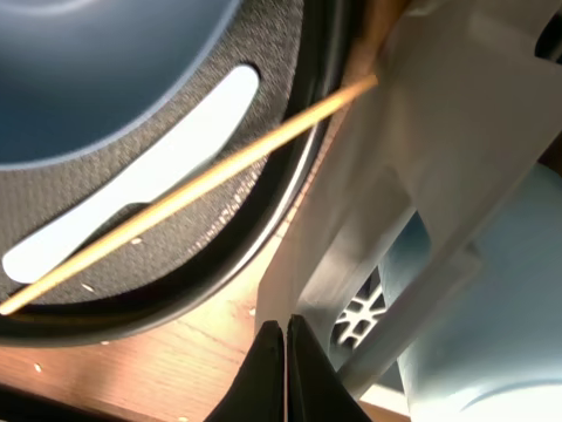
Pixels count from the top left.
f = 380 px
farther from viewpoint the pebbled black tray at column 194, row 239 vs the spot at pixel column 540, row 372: The pebbled black tray at column 194, row 239.
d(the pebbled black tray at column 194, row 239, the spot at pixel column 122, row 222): 36 millimeters.
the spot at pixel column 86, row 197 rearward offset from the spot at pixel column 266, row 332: 94 millimeters.
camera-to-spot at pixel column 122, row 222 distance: 184 millimeters.
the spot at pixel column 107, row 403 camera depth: 283 millimeters.
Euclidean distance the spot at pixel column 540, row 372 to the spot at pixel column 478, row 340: 15 millimeters.
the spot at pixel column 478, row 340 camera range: 103 millimeters.
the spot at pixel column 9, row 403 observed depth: 283 millimeters.
